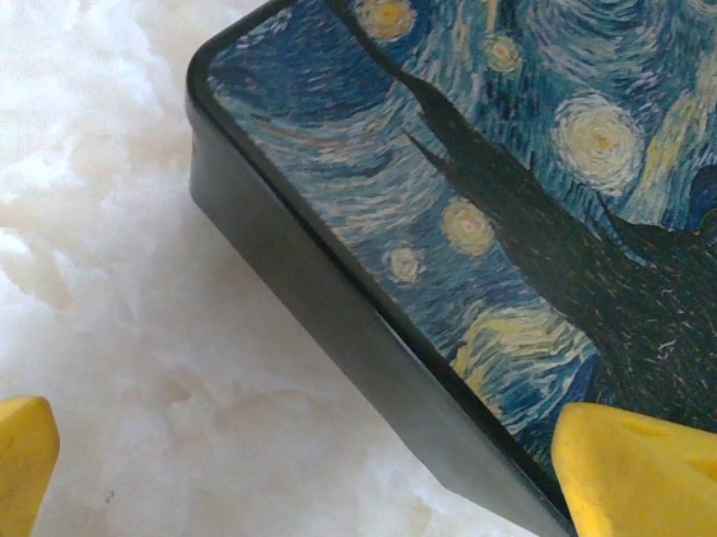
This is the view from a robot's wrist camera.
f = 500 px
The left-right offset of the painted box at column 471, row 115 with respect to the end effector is 1.7 inches to the right.
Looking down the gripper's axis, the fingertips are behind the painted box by 2.8 inches.
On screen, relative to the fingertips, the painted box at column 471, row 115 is higher.
